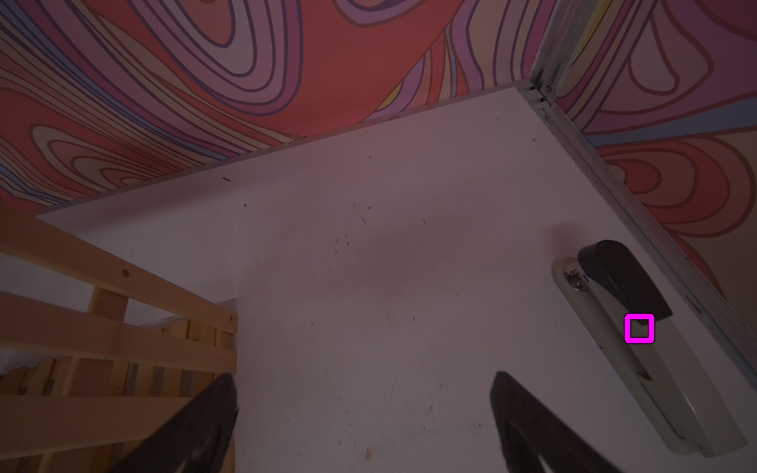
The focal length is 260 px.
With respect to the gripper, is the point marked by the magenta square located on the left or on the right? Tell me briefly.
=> Right, as far as I can tell.
